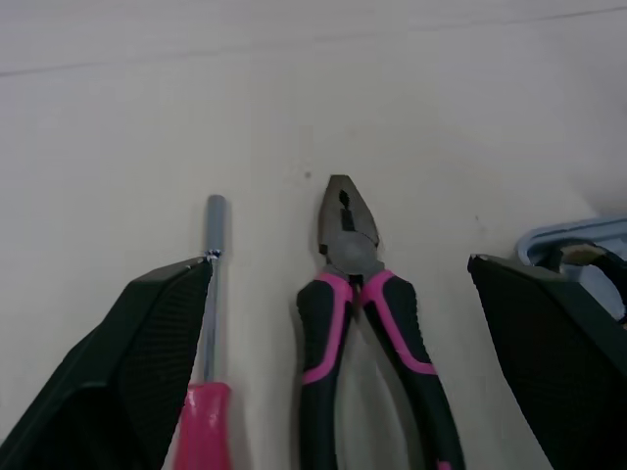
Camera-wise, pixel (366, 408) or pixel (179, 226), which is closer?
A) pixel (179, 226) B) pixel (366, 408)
B
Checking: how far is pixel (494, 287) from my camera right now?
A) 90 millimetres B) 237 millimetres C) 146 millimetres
A
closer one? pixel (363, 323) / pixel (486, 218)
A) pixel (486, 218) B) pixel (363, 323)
B
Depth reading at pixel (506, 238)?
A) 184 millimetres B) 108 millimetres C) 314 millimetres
A
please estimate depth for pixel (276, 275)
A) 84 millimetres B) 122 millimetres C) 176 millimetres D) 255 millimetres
C
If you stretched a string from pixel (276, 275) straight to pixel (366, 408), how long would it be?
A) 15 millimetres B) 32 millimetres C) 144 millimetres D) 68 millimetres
D
